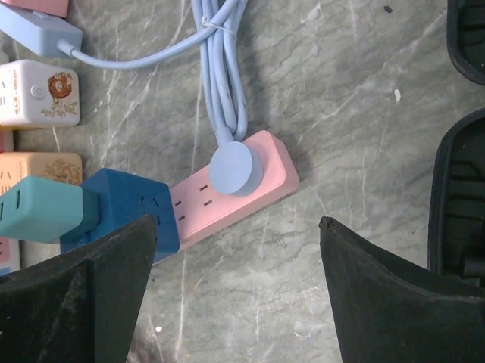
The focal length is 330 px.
Q1. Does moving the teal plug rightward, as the camera sees it, eat into the gap between it and the blue cube socket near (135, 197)? Return JSON.
A1. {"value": "yes"}

Q2. Would turning the camera right swing it away from or toward the teal plug? Return JSON.
A2. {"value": "away from"}

Q3. If the photo were mistakenly rotated 180 degrees and then flipped left-to-right, which side of centre would the blue cube socket be on, right or left? Return JSON.
A3. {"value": "left"}

